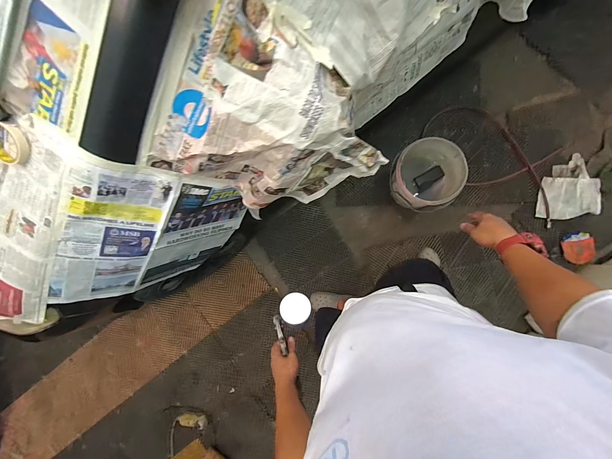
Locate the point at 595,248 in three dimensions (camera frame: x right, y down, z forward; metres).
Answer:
(1.491, 0.099, 1.396)

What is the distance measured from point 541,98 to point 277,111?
1.681 metres

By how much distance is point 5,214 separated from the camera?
2.134 feet

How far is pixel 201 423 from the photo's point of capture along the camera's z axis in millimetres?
1450

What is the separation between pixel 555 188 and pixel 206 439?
222.8 centimetres

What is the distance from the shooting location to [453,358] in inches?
10.42

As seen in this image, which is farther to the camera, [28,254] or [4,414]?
[4,414]

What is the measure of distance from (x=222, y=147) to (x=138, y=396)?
1653mm

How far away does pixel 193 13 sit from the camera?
1.474 feet

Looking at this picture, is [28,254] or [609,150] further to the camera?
[609,150]

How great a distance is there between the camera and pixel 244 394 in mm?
1497

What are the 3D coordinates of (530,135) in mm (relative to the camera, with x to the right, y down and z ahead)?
(1206, -508, 1464)

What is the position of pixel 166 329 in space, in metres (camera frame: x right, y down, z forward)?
(-0.784, 0.563, 1.537)

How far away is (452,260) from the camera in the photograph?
1.456m

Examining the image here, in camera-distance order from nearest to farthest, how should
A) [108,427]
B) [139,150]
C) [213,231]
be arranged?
[139,150] → [213,231] → [108,427]

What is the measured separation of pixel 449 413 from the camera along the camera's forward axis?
223 millimetres

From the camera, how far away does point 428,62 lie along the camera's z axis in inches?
35.14

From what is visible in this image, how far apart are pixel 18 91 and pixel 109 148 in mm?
206

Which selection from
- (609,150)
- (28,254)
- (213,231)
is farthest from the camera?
(609,150)

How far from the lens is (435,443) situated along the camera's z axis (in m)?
0.210

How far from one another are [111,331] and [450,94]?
2343 mm

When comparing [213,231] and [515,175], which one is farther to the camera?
[515,175]

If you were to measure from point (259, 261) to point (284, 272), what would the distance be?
0.154 metres
